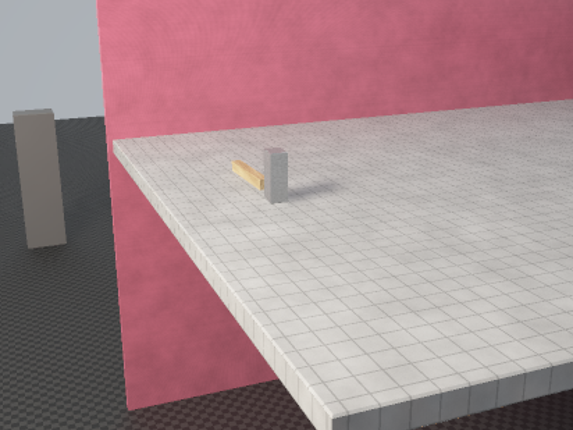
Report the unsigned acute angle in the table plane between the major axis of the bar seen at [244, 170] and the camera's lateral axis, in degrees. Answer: 67
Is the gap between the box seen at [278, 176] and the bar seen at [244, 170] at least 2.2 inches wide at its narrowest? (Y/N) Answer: N
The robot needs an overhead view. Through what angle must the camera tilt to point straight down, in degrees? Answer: 71
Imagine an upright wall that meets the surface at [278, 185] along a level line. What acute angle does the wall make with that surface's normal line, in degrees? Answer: 90
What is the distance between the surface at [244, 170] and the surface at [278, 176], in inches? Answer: 5.7
